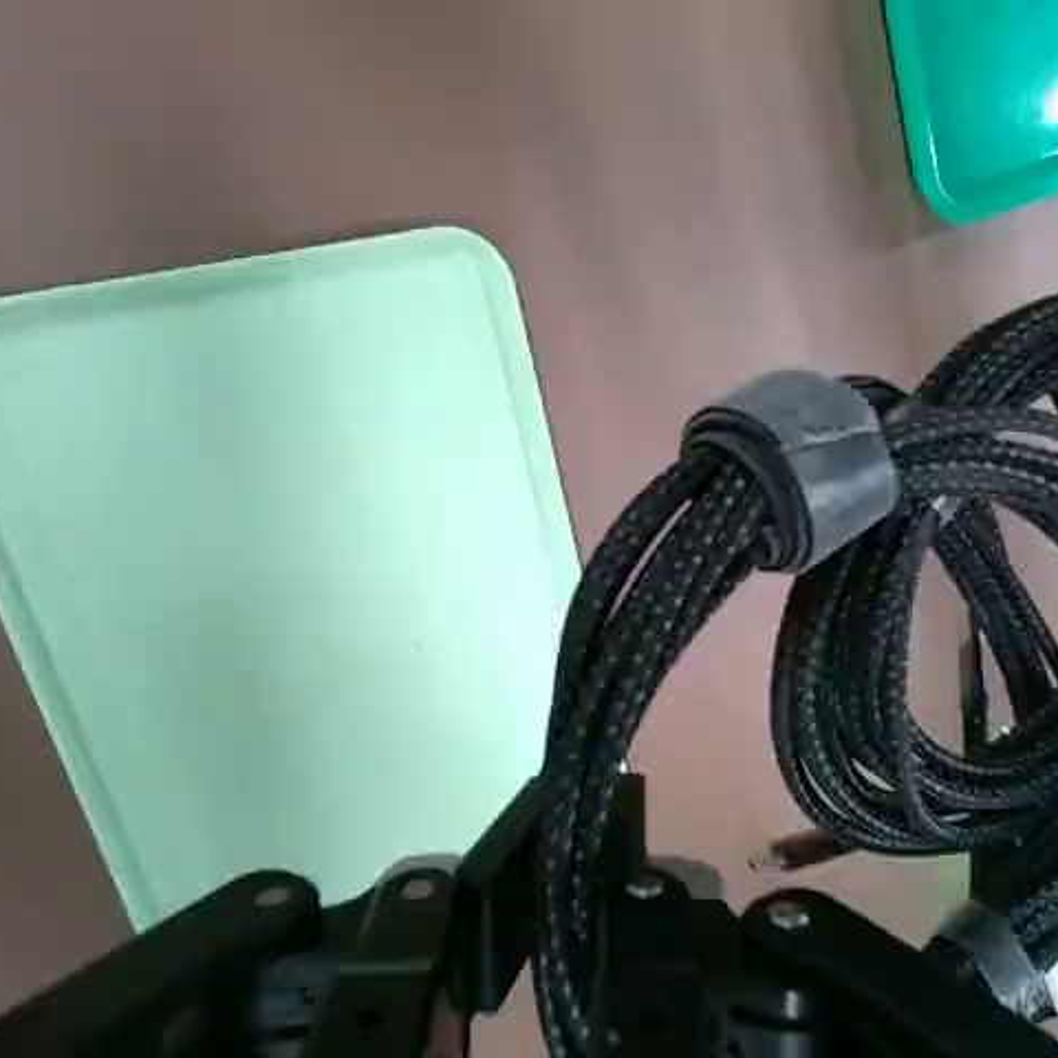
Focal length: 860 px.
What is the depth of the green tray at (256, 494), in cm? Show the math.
Real span ≈ 27.0 cm
Opposite edges: (10, 634), (565, 509)
Span in pixels = √((565 - 10)² + (634 - 509)²) = 569 px
Distance from the camera = focal length · real span / span in pixels = 860 · 27.0 / 569 = 40.8 cm
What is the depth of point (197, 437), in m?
0.401
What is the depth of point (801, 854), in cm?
60.2
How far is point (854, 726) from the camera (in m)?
0.157
